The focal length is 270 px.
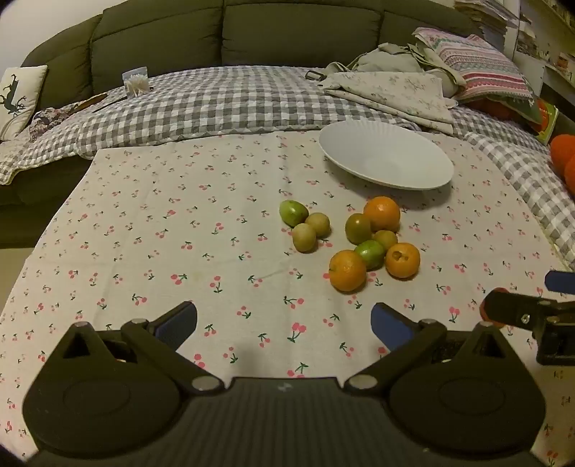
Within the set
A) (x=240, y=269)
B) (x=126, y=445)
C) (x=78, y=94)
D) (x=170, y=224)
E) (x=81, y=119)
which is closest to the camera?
(x=126, y=445)

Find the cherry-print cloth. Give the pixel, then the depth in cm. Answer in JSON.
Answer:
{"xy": [180, 234], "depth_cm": 29.9}

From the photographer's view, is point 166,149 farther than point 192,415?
Yes

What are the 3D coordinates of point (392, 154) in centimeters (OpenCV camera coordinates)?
(18.5, -14.9, 41.2)

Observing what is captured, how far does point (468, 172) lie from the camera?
38.1 cm

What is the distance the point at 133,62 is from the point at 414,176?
1.064 meters

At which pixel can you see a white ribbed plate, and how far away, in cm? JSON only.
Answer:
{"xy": [386, 158], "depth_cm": 41.1}

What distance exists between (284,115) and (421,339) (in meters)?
0.477

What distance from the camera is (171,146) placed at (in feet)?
1.492

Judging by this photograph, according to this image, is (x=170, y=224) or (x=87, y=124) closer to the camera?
(x=170, y=224)

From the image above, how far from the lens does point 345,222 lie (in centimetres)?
31.0

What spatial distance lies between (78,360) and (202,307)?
17.9 centimetres

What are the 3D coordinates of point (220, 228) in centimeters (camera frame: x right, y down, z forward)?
(-7.4, -1.5, 30.4)

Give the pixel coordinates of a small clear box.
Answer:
(136,82)

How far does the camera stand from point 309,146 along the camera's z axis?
44.1 centimetres

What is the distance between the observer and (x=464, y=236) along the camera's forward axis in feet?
0.952

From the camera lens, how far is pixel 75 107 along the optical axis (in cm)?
69.9

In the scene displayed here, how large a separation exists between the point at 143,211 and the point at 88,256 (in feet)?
0.325

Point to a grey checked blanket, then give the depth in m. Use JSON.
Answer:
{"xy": [223, 101], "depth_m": 0.471}

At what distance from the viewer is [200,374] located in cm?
6.4

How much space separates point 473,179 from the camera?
368 mm

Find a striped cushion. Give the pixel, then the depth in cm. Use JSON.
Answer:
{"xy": [482, 68], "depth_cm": 47.6}
